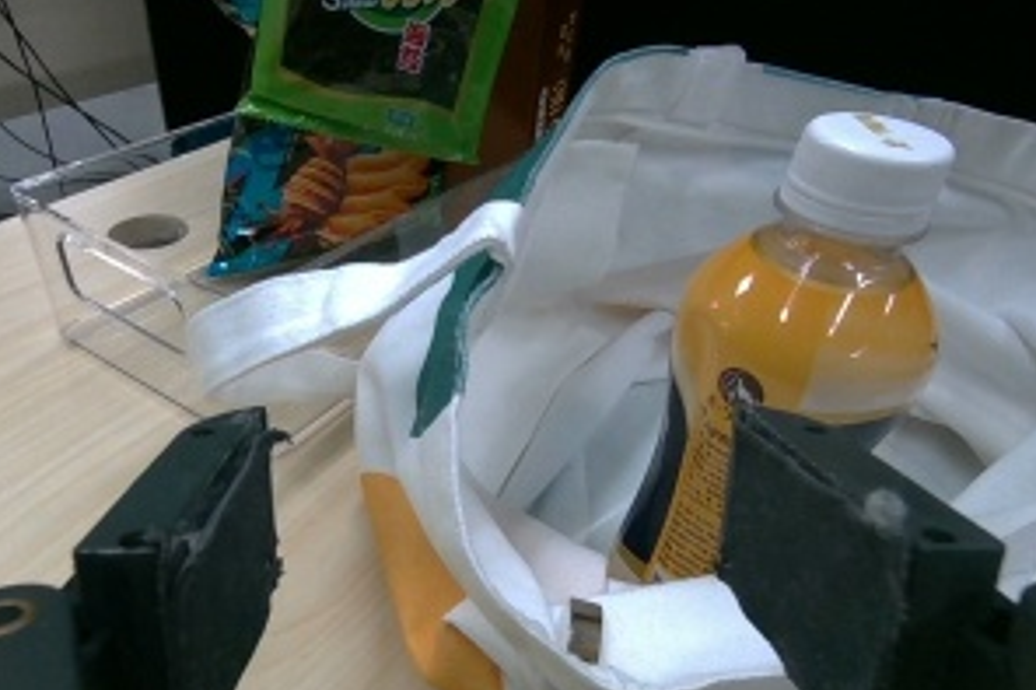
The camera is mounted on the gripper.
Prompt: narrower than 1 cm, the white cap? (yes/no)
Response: No.

